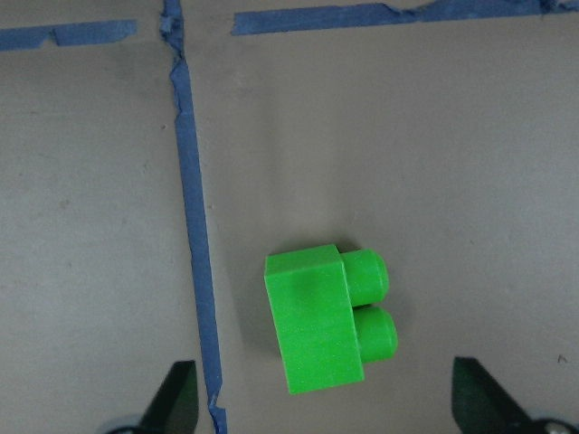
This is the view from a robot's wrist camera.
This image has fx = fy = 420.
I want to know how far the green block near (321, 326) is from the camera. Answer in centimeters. 19.7cm.
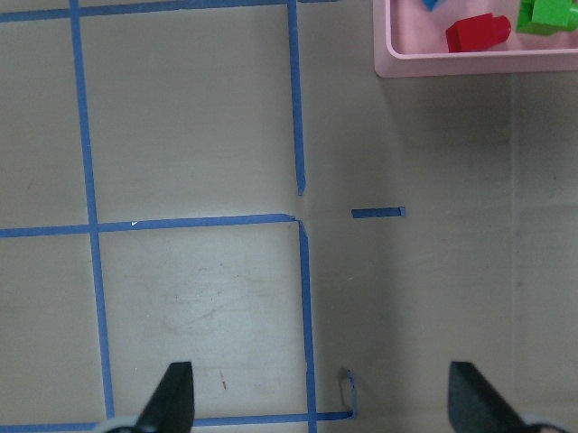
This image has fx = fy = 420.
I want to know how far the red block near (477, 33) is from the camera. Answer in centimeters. 43.1cm.
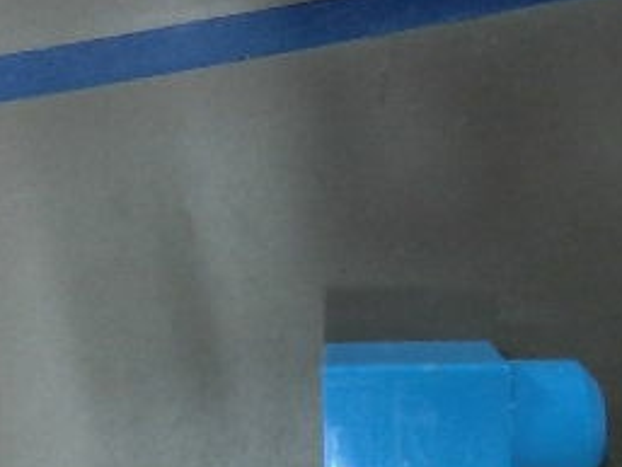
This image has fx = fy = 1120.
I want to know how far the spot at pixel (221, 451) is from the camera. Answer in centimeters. 23.5cm.
